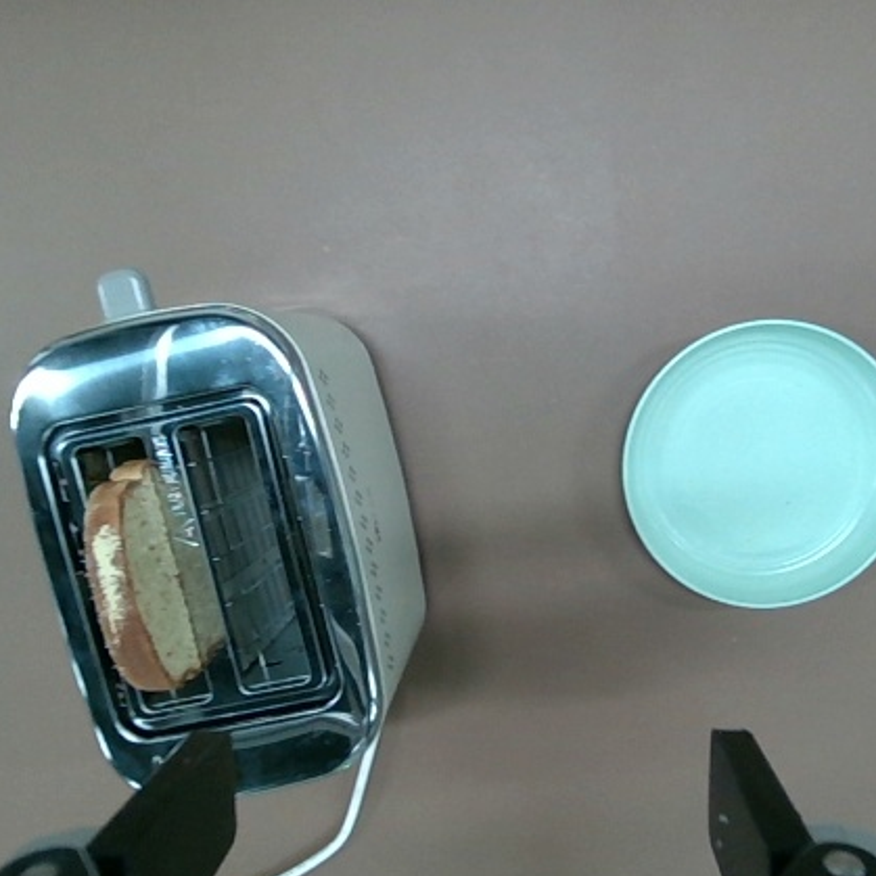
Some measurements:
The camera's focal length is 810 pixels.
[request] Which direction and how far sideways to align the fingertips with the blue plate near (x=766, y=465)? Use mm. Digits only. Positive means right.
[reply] +178
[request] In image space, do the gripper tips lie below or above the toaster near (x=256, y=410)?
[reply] below
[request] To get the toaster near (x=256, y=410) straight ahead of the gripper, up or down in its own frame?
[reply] up
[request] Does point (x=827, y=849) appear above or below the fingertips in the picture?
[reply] below
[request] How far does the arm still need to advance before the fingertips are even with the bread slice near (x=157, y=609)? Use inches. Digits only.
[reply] 8
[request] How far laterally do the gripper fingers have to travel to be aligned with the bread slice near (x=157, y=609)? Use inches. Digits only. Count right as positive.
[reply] -6
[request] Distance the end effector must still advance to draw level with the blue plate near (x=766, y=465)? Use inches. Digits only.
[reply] 16
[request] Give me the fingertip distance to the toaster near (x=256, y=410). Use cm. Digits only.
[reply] 27
